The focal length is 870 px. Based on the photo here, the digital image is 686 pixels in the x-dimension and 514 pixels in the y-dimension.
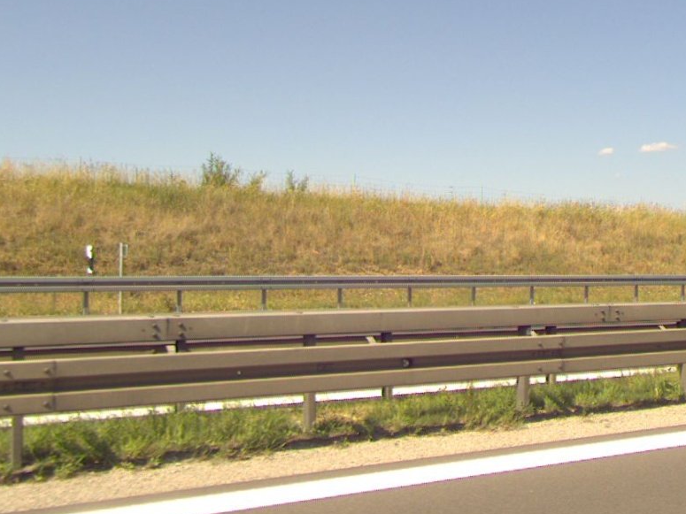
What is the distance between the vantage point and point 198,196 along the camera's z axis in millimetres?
25821

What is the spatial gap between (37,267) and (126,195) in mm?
4377

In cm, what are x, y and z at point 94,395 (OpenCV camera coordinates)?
(-152, 81, 549)

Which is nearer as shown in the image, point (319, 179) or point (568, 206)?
point (319, 179)

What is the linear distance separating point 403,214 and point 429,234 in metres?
1.31

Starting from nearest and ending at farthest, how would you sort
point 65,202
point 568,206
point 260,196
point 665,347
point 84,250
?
point 665,347 < point 84,250 < point 65,202 < point 260,196 < point 568,206

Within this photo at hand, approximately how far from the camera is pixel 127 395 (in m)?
5.60

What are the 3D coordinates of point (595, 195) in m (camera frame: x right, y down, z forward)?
(10.87, -2.51, 36.79)

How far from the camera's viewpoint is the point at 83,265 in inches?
858

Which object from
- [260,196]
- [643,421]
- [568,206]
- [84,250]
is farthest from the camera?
[568,206]

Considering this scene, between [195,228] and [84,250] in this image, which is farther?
[195,228]

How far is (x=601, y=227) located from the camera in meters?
31.8

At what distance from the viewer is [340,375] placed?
6269 millimetres

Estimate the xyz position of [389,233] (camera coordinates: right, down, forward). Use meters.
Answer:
(1.47, -0.71, 27.18)

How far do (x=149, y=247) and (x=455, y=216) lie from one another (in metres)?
11.0

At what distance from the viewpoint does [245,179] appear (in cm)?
2874

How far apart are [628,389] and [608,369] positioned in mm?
1235

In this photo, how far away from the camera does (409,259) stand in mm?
26311

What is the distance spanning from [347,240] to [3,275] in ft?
34.2

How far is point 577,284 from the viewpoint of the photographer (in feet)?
90.3

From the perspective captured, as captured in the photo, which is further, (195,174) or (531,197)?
(531,197)

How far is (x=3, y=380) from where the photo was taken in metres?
5.35

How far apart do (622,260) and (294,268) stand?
46.0 ft
